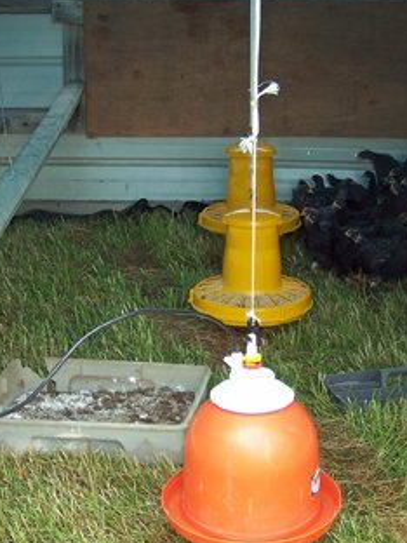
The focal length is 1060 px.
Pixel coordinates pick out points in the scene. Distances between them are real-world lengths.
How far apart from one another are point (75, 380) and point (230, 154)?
1.74 m

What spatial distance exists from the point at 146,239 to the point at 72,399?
1784 mm

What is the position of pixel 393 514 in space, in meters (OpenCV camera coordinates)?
(0.48, 0.61, 2.64)

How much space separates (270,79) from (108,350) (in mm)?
2286

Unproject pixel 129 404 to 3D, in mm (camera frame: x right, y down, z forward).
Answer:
(-225, 406, 3260)

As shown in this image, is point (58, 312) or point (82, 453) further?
point (58, 312)

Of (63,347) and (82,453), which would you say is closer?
(82,453)

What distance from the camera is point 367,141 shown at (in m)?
5.46

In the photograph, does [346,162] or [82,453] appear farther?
[346,162]

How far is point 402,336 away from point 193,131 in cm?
211

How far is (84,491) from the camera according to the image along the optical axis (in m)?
2.73

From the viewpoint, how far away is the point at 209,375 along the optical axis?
3.28m

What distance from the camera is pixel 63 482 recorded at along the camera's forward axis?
9.09ft

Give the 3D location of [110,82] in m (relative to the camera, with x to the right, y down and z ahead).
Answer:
(-0.48, -0.97, 5.45)

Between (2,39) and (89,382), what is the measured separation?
8.77 feet

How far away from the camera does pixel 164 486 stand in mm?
2490

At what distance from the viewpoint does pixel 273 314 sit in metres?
3.55

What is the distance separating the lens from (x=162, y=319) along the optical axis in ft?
13.2

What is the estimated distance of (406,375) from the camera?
11.2 ft

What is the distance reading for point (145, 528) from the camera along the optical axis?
8.44ft

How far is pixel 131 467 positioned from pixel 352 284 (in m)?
1.73

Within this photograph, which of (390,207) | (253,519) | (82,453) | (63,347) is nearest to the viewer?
(253,519)

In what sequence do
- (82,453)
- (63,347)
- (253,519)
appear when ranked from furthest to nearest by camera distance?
(63,347), (82,453), (253,519)
